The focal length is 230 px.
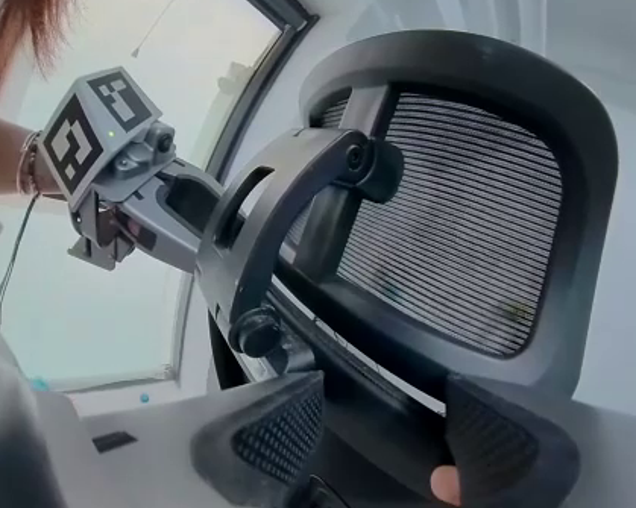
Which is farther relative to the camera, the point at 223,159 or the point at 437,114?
the point at 223,159

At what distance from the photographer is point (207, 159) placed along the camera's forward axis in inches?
35.32

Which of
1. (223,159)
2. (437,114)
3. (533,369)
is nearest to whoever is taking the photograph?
(533,369)

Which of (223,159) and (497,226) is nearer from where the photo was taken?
(497,226)

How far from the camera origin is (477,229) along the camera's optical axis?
0.100m

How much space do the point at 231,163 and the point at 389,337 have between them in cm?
95.9

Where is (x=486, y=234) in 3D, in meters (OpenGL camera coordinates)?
(0.086, 0.012, -0.097)

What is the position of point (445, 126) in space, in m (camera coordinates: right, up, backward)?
(0.067, 0.074, -0.107)

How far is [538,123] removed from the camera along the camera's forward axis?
75 mm

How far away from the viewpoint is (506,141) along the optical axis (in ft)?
0.294

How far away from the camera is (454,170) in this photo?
4.17 inches

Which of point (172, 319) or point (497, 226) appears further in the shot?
point (172, 319)

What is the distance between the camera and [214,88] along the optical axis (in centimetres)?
83.0

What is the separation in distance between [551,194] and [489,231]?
0.042 meters

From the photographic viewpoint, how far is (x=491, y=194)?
9.6 centimetres

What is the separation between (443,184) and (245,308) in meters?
0.120

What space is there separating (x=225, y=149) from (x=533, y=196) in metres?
1.009

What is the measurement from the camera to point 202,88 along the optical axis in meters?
0.819

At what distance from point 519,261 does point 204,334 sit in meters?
0.987

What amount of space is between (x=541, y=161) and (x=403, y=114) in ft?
0.276

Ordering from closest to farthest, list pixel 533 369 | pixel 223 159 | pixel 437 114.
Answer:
pixel 533 369 → pixel 437 114 → pixel 223 159

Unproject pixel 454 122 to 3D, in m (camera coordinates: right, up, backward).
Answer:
(0.072, 0.077, -0.104)

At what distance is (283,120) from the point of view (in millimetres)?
717
